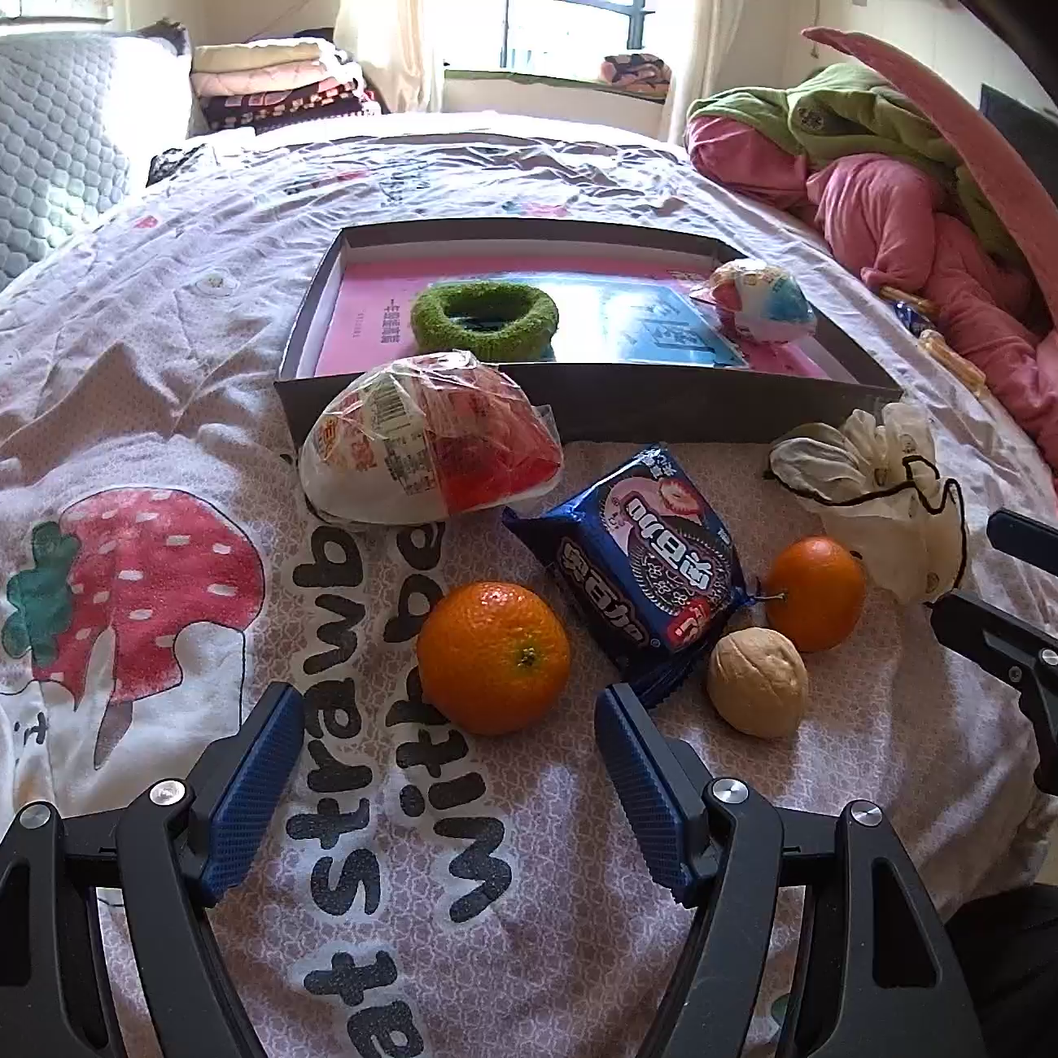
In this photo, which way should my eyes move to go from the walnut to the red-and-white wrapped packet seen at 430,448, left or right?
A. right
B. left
B
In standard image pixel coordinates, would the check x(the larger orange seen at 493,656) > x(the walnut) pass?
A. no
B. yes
A
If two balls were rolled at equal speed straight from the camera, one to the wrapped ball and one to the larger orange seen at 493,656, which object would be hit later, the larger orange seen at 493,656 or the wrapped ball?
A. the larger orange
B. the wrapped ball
B
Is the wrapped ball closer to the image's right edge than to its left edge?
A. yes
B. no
A
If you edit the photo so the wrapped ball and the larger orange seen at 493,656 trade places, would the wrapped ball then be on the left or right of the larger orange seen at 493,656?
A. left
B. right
A
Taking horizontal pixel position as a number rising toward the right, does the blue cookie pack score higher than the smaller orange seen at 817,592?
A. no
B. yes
A
